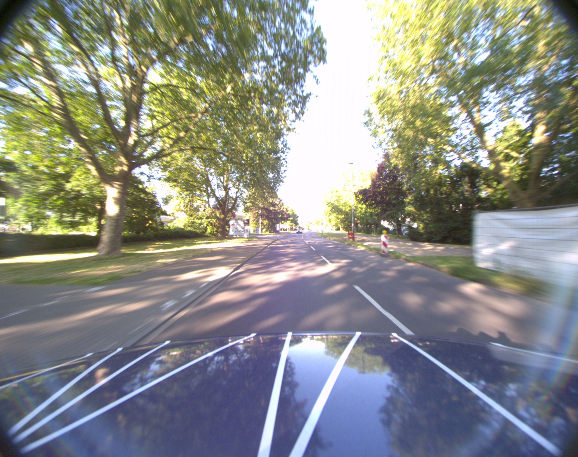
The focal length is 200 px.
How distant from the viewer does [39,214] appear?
1506 centimetres

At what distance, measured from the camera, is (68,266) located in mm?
8568

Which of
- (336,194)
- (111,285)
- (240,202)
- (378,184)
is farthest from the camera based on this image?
(336,194)

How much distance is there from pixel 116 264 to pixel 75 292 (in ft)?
15.4

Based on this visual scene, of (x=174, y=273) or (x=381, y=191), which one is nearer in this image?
(x=174, y=273)

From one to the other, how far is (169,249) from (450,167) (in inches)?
1143

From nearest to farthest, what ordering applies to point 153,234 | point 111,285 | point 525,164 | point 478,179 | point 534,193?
point 111,285, point 534,193, point 525,164, point 478,179, point 153,234

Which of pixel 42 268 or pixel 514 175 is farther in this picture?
pixel 514 175

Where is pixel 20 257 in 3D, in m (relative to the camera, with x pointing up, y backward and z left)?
(-1.51, -11.44, 15.21)

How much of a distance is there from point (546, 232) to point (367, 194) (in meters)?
28.3

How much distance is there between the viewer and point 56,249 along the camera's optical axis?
13645mm

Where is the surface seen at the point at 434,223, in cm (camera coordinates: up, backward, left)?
(72, -1904, -1349)

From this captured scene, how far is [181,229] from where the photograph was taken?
29387mm

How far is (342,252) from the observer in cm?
1210

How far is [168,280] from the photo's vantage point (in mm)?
6513

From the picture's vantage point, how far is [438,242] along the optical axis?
630 inches

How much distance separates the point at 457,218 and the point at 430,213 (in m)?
4.58

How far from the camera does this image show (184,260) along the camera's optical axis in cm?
1012

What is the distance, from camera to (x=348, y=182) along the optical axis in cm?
6207

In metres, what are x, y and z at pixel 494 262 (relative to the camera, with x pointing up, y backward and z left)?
(-0.94, -5.93, -5.99)

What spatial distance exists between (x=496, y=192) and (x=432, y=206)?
4.72 metres

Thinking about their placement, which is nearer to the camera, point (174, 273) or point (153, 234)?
point (174, 273)

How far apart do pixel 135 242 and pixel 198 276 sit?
18.0 metres
